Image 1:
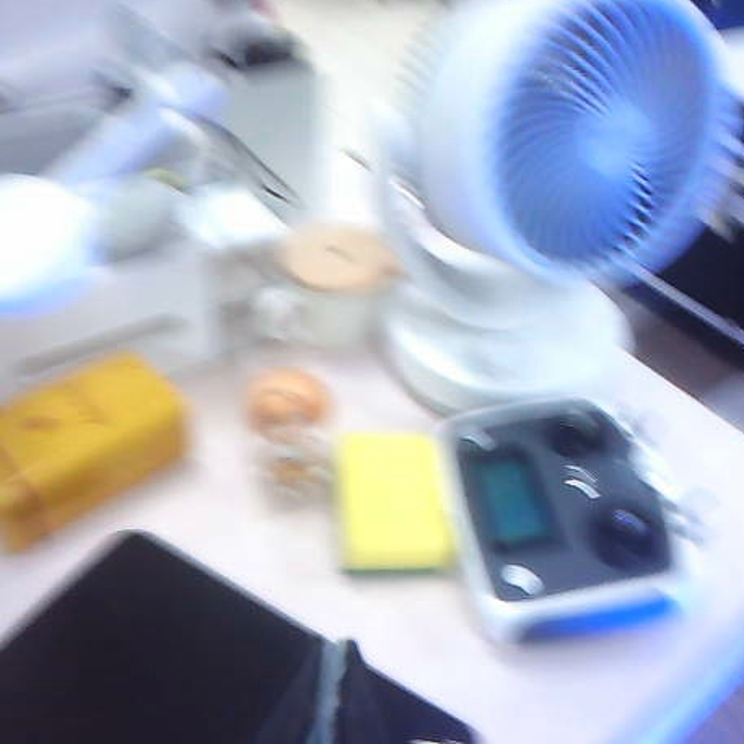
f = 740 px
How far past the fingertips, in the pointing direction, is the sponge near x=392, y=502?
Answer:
32.2 cm.
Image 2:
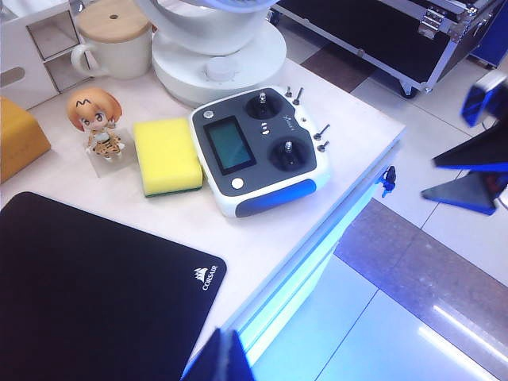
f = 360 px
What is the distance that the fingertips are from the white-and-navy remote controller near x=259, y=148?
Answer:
35.6 cm.
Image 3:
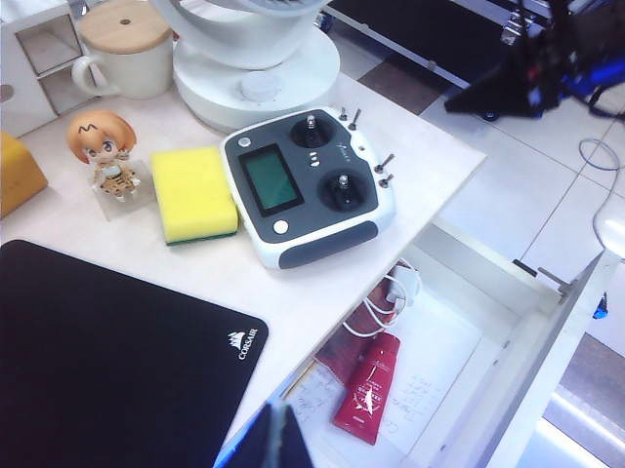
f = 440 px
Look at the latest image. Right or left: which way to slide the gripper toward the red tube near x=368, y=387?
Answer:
Right.
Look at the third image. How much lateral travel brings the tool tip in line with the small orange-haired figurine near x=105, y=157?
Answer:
19.4 cm to the left.
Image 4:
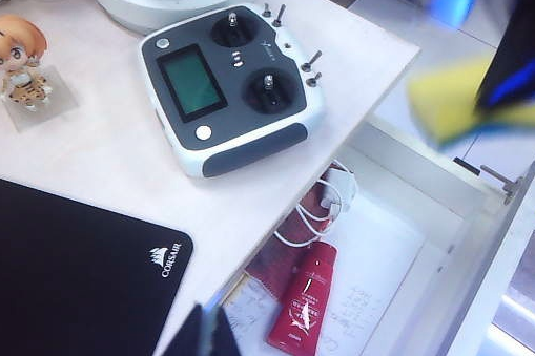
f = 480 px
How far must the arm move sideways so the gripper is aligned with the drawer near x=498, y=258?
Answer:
22.9 cm to the right.
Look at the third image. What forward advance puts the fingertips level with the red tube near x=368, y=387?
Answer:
30.3 cm.
